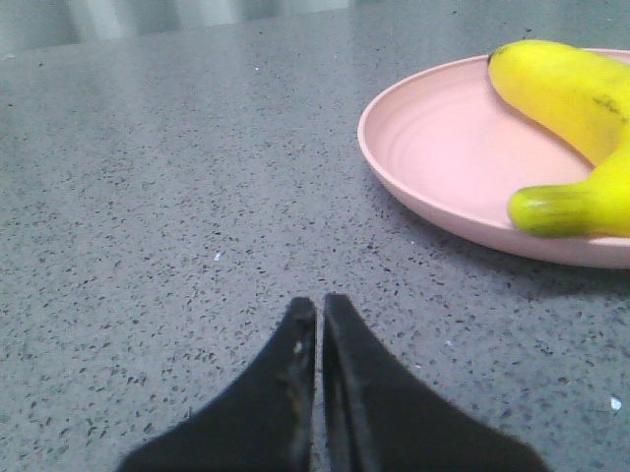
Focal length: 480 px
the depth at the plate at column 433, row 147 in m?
0.276 m
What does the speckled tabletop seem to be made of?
It seems to be made of stone or a stone-like laminate.
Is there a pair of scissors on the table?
No, there are no scissors in view.
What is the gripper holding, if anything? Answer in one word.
Nothing
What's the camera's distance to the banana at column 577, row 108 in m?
0.230 m
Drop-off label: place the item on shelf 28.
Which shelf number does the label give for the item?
Shelf 28
